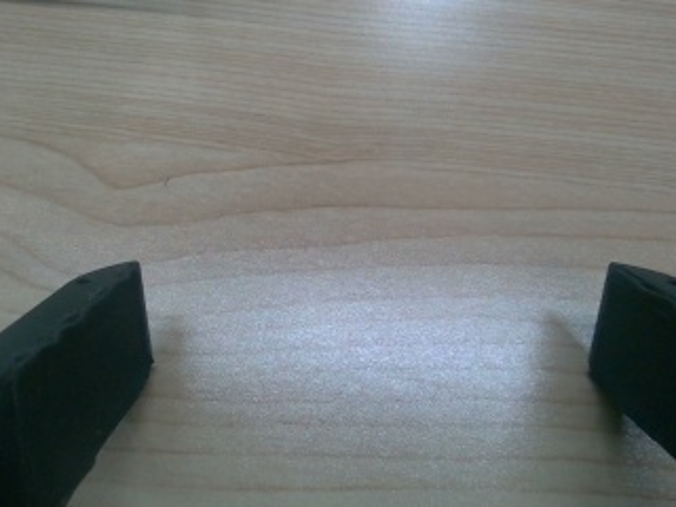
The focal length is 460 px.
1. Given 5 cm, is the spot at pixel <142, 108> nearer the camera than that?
No
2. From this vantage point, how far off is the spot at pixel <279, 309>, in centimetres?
10.3 cm
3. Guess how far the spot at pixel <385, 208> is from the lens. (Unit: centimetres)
11.5 cm
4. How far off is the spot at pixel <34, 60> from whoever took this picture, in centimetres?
13.6 cm
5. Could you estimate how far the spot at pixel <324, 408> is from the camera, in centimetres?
9.4 cm
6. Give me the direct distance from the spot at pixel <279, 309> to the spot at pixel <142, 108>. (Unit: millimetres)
73 mm
